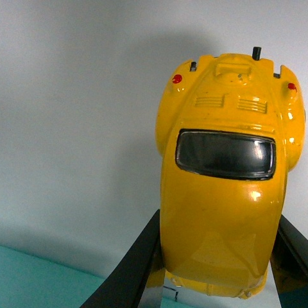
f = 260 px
Can you tell how far the toy at column 224, row 186 is from the camera?
=> About 0.065 m.
I need the length of the toy at column 224, row 186.
=> About 0.077 m.
Quick one: is the toy at column 224, row 186 under 0.014 m wide? (yes/no)
=> No.
